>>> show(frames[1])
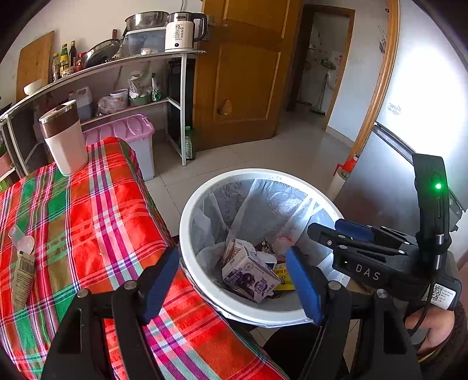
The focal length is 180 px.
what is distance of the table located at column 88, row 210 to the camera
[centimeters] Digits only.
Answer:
20.1
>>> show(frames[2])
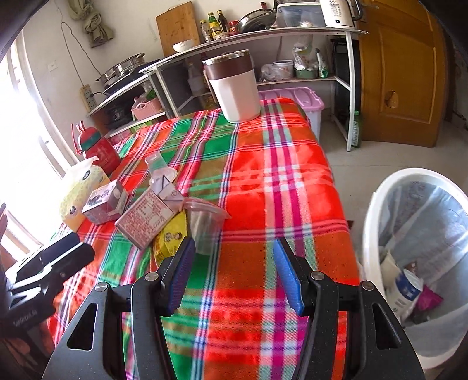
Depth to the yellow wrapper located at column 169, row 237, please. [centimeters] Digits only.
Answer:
15.4
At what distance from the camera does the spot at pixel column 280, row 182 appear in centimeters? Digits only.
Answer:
19.3
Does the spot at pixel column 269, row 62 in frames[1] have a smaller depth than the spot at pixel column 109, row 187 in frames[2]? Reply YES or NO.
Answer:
NO
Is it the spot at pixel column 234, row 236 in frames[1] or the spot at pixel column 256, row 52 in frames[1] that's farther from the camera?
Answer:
spot at pixel column 256, row 52 in frames[1]
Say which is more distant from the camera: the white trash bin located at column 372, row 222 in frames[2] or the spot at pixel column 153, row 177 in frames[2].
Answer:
spot at pixel column 153, row 177 in frames[2]
